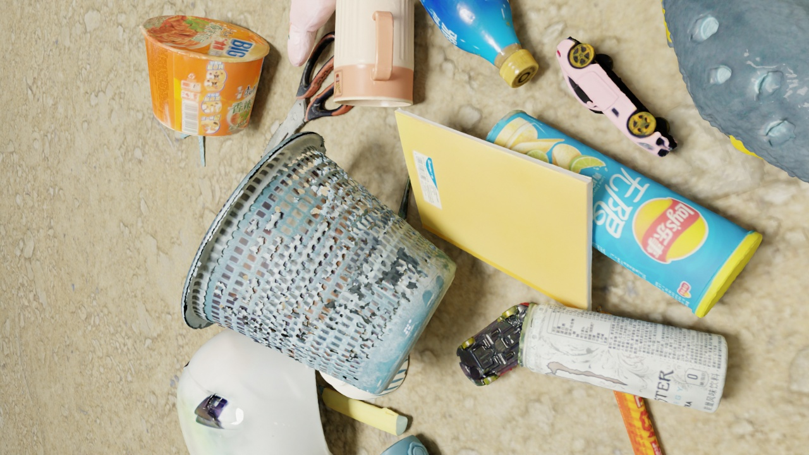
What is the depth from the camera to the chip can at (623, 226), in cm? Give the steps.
Opposite edges: (487, 140), (742, 271)
Physical size parallel to the image plane ≈ 22.7 cm
Size in the image = sqrt((742 - 487)^2 + (271 - 140)^2) = 287 px
Focal length ≈ 580 px
Depth = focal length * physical size / size in the image = 580 * 22.7 / 287 = 45.9 cm
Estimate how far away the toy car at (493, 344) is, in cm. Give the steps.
Opposite edges: (458, 357), (529, 304)
Physical size parallel to the image plane ≈ 8.5 cm
Size in the image = sqrt((529 - 458)^2 + (357 - 304)^2) = 89 px
Depth = focal length * physical size / size in the image = 580 * 8.5 / 89 = 55.4 cm
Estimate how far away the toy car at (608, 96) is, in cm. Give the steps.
Opposite edges: (561, 41), (664, 156)
Physical size parallel to the image plane ≈ 12.1 cm
Size in the image = sqrt((664 - 561)^2 + (156 - 41)^2) = 154 px
Depth = focal length * physical size / size in the image = 580 * 12.1 / 154 = 45.6 cm
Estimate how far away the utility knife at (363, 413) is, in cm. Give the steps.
Opposite edges: (318, 391), (406, 427)
Physical size parallel to the image plane ≈ 11.7 cm
Size in the image = sqrt((406 - 318)^2 + (427 - 391)^2) = 95 px
Depth = focal length * physical size / size in the image = 580 * 11.7 / 95 = 71.4 cm
